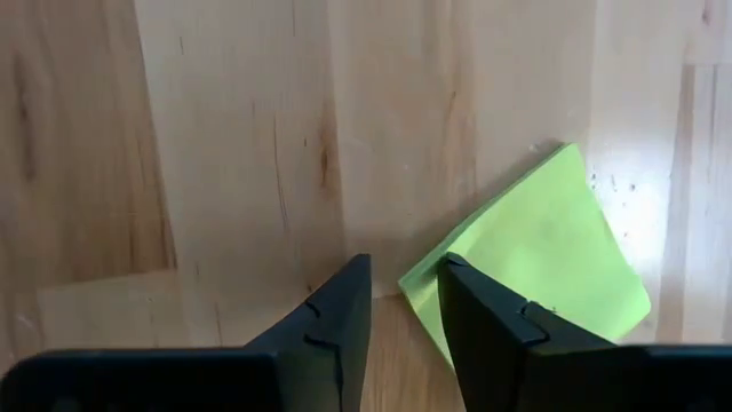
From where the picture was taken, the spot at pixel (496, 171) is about 4.5in away.
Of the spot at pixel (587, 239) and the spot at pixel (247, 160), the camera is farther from the spot at pixel (587, 239).
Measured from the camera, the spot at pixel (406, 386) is 4.6in away.
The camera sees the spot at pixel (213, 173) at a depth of 3.5in.
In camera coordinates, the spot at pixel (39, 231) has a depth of 3.2in.
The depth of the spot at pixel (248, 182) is 3.7in.
